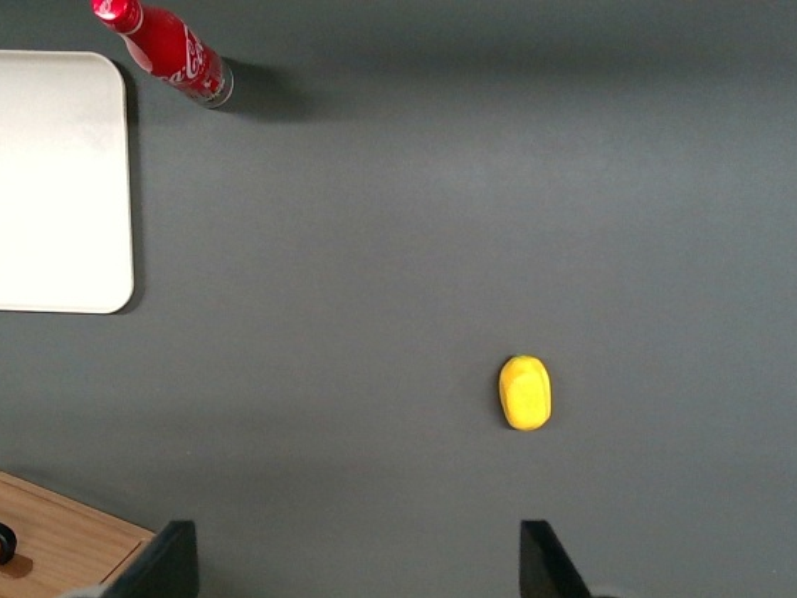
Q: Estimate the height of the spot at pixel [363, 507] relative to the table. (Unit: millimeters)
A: About 0 mm
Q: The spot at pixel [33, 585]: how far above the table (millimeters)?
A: About 140 mm
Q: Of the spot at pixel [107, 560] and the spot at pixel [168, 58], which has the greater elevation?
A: The spot at pixel [168, 58]
